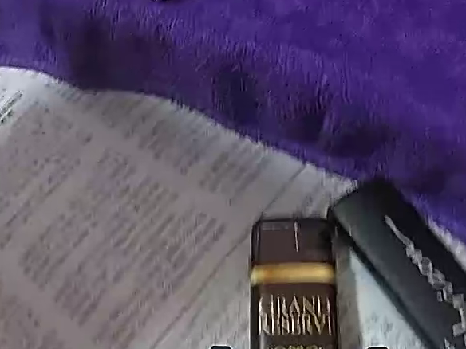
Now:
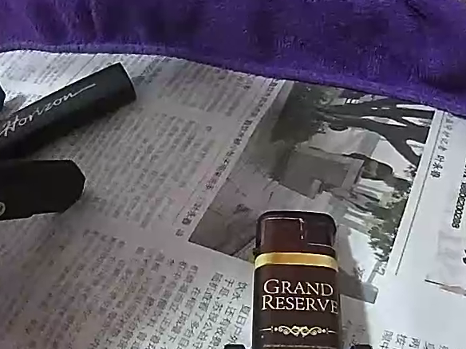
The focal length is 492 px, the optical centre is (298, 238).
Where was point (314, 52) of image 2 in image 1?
out of view
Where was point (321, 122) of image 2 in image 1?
out of view
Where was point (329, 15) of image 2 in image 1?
out of view
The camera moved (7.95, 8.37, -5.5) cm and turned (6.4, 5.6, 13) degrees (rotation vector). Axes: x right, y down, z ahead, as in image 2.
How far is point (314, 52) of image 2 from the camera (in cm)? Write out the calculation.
In image 1: out of view, so can't triangulate
Estimated depth: about 17.6 cm
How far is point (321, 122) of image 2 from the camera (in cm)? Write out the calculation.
In image 1: out of view, so can't triangulate
Estimated depth: about 17.4 cm
